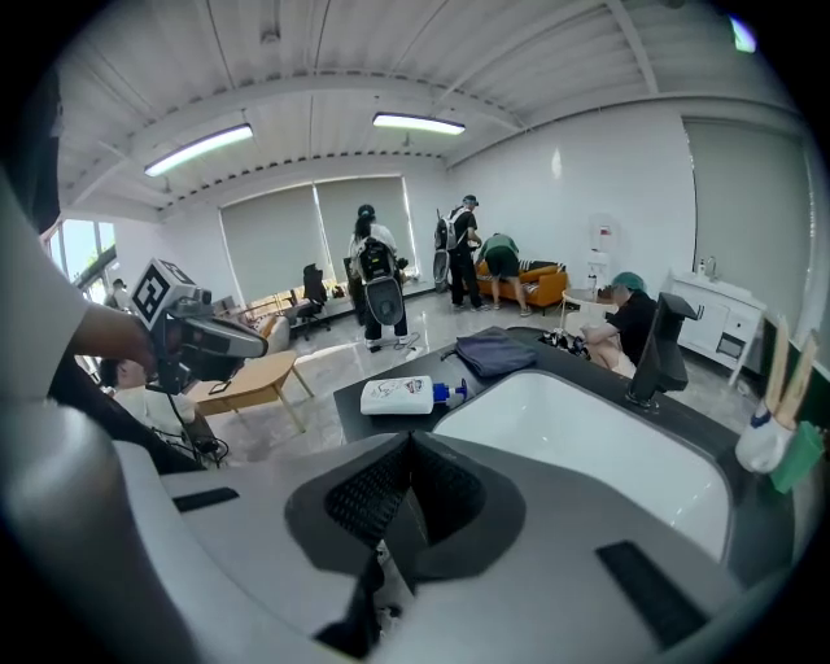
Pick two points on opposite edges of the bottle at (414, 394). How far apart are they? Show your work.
True span ~ 6.1 cm
Edges: (414, 376), (414, 414)
Span in the image = 414 - 376 = 38 px
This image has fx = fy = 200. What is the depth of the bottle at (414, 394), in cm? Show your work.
Depth = focal length * true span / span in the image = 200 * 6.1 / 38 = 32.1 cm
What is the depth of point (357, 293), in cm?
280.6
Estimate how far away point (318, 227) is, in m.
2.919
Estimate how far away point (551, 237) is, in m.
2.342
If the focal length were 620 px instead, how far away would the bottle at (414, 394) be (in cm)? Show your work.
Depth = focal length * true span / span in the image = 620 * 6.1 / 38 = 99.5 cm
